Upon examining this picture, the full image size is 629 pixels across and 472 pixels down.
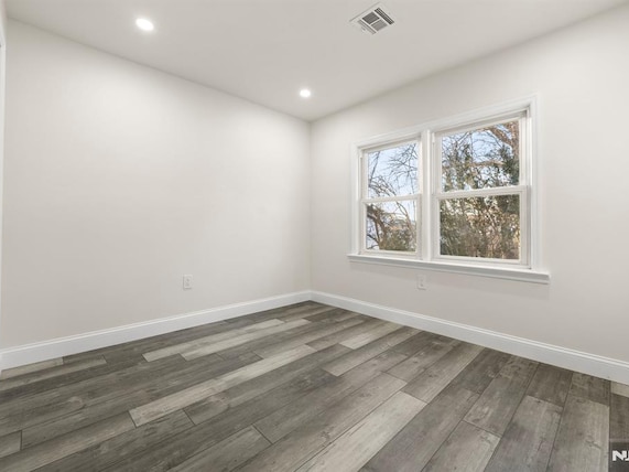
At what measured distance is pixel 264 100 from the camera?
3.52 metres

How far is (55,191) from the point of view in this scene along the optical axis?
239 centimetres

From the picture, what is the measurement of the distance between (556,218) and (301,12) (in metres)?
2.39

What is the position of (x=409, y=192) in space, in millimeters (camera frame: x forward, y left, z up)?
(3185, -1032, 471)

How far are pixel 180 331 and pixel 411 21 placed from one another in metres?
3.31

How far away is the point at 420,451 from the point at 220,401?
1118mm

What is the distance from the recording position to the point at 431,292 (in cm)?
288

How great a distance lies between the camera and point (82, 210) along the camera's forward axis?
2499 mm

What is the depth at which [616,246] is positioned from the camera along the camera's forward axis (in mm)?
1926

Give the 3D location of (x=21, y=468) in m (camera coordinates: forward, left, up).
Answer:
(1.30, 1.23, -0.98)

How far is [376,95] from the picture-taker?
3328mm

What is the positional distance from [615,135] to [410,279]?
190 centimetres

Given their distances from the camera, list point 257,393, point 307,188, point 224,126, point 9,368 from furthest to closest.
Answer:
point 307,188
point 224,126
point 9,368
point 257,393

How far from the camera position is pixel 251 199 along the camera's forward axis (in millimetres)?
3570

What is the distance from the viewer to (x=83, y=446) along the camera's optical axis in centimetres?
143

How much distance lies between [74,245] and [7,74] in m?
1.29

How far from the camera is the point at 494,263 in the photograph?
256 cm

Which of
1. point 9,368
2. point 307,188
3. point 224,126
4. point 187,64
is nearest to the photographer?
point 9,368

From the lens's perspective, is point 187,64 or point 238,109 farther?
point 238,109

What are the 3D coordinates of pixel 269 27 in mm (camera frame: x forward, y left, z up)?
(2266, 337, 1579)

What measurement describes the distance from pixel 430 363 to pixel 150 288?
8.30 ft

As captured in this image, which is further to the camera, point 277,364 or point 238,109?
point 238,109

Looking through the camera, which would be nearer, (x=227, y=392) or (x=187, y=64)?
(x=227, y=392)
